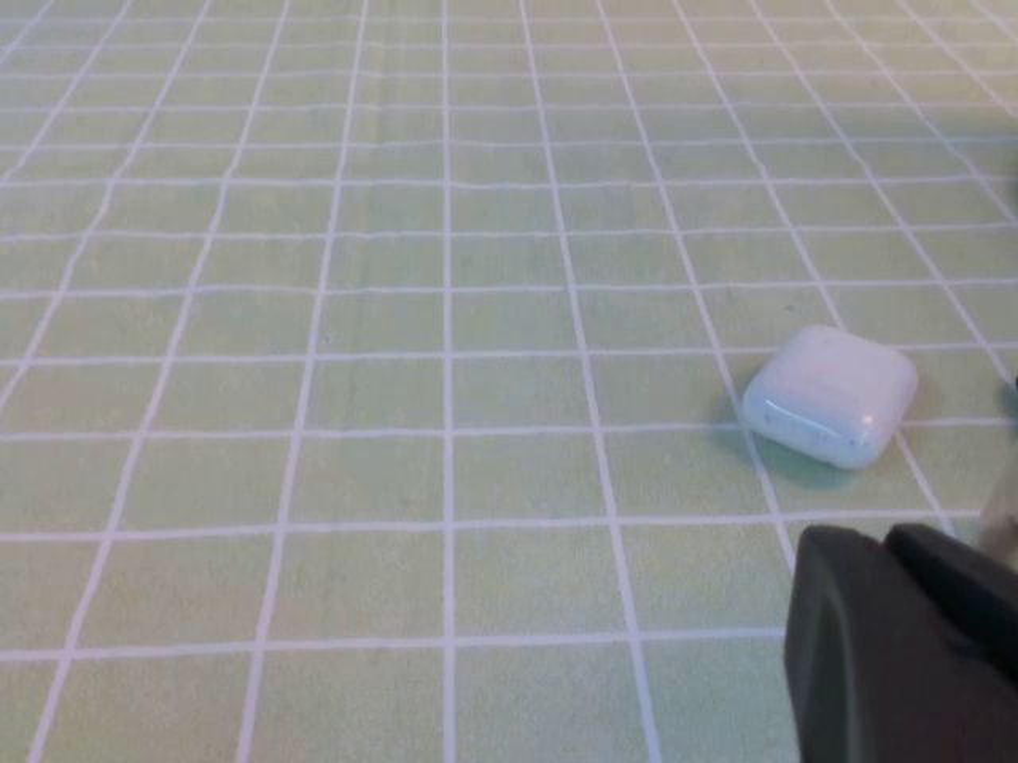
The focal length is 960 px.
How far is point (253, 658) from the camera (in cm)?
24.6
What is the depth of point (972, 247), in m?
0.391
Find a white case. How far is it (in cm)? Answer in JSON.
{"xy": [835, 390], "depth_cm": 29.4}
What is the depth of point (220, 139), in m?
0.453
